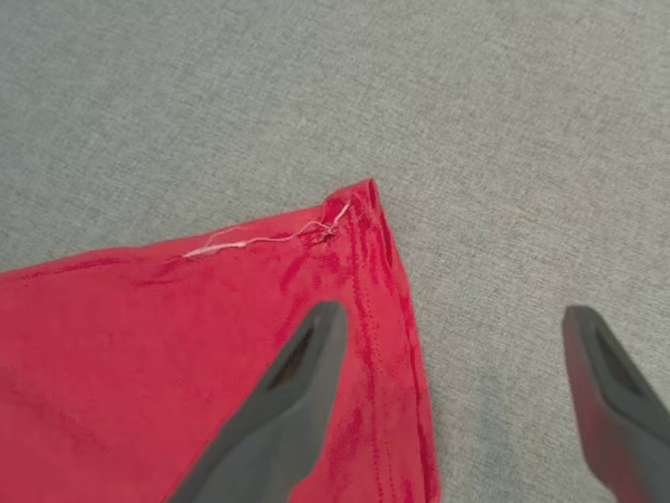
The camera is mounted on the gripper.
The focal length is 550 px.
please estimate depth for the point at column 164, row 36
The depth at the point at column 164, row 36 is 29.0 cm.
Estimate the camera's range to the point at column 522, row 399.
The distance from the camera to the point at column 522, row 399 is 21.3 cm.
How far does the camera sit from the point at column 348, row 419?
Relative to the camera, the point at column 348, row 419 sits at a depth of 22.0 cm.
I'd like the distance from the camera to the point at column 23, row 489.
In camera coordinates, the point at column 23, row 489 has a depth of 23.4 cm.
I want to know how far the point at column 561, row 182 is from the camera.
In this image, the depth of the point at column 561, row 182 is roughly 23.4 cm.
